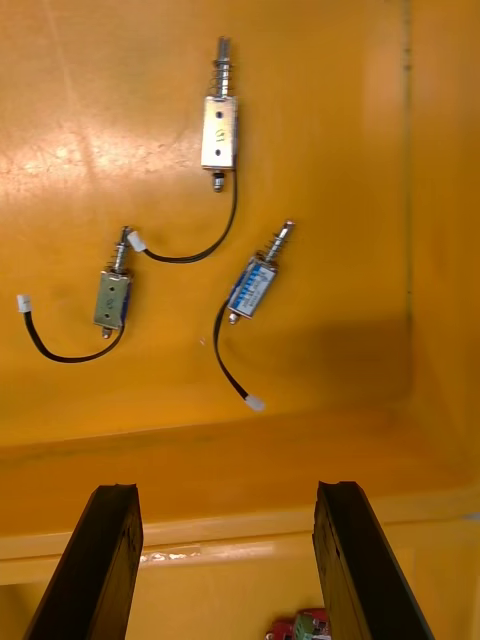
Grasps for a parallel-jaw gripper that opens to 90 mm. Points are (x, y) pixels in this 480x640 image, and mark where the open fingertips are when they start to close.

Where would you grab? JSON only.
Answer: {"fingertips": [[231, 246], [292, 282]]}

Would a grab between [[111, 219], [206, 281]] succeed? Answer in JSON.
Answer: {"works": true}

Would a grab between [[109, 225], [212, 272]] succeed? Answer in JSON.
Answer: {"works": true}

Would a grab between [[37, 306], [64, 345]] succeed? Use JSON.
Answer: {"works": false, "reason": "too_narrow"}

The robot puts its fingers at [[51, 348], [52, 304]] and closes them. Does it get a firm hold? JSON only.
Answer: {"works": false, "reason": "too_narrow"}

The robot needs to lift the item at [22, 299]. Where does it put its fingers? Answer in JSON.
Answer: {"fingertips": [[28, 342], [81, 331]]}

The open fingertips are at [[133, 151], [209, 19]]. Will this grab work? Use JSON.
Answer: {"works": false, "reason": "misses"}

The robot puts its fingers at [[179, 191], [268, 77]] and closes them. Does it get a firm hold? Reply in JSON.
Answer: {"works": true}

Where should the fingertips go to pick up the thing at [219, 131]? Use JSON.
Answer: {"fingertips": [[181, 135], [261, 136]]}

